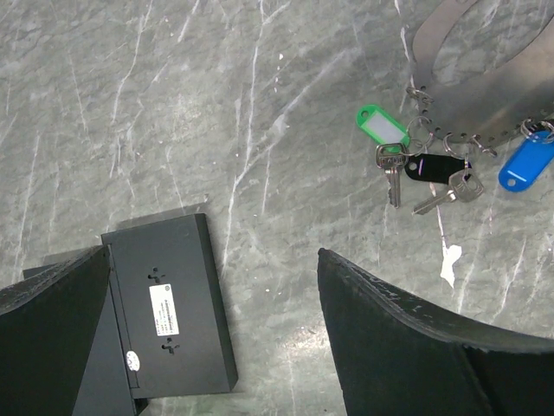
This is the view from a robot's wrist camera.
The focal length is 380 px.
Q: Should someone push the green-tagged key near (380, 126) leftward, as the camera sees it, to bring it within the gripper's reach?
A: yes
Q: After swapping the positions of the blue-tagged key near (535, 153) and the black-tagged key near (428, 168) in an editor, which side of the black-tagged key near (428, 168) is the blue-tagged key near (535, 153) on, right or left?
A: left
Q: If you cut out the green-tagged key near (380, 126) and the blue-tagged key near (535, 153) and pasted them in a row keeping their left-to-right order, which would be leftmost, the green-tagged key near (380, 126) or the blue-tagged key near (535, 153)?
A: the green-tagged key
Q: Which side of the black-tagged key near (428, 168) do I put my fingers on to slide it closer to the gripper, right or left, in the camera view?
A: right
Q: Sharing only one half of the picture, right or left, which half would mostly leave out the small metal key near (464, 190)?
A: left
